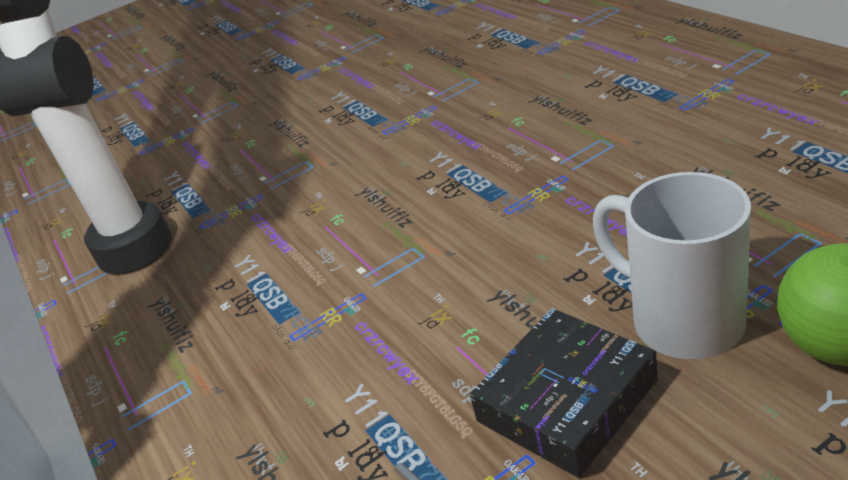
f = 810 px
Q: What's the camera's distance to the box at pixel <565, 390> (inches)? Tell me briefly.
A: Depth: 18.7 inches.
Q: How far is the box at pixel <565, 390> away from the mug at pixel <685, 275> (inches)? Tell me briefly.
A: Estimated: 3.8 inches.
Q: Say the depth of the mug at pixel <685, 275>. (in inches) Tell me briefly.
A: That's 18.4 inches.
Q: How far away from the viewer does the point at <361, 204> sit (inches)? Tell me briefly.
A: Depth: 28.7 inches.
